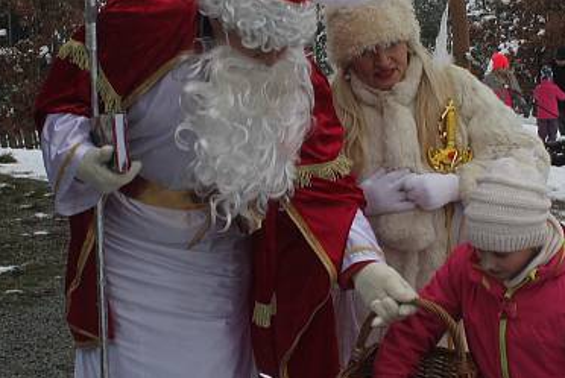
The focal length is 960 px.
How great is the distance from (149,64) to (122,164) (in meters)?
0.38

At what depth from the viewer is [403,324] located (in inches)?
107

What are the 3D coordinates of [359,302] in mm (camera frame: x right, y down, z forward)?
(258, 382, 3199)

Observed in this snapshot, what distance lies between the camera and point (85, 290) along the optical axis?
290 centimetres

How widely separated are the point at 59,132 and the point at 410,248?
4.09ft

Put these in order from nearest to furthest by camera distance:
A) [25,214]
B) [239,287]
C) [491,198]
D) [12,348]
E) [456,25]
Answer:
[491,198] < [239,287] < [12,348] < [456,25] < [25,214]

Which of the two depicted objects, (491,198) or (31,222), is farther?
(31,222)

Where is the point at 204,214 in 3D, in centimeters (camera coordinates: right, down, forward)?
(-23, 8, 286)

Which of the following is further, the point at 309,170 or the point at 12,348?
the point at 12,348

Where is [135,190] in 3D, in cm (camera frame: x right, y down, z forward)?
(-44, 0, 288)

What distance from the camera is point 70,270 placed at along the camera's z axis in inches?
116

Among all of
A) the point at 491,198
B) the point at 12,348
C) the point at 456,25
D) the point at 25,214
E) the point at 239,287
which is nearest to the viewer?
the point at 491,198

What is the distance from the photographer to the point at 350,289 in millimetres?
2944

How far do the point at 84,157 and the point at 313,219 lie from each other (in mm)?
702

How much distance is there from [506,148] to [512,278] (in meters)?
0.81

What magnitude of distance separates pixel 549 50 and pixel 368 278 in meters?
16.8

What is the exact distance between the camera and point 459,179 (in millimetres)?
3231

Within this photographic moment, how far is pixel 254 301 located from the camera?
115 inches

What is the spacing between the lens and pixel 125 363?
2.89 m

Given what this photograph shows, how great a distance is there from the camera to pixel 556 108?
13992 mm

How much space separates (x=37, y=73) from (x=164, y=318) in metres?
12.8

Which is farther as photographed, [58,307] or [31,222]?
[31,222]

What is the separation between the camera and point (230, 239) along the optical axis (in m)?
2.93
